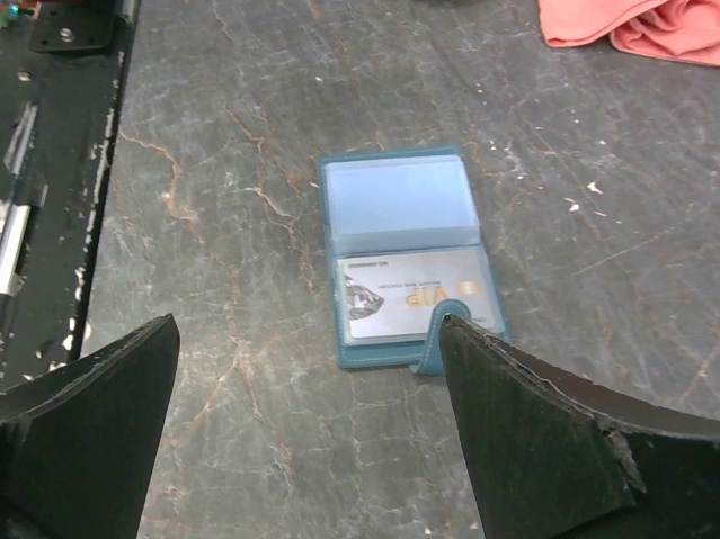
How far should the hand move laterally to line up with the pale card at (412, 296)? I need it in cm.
right 6.2cm

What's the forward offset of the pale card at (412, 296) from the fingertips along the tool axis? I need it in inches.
3.7in

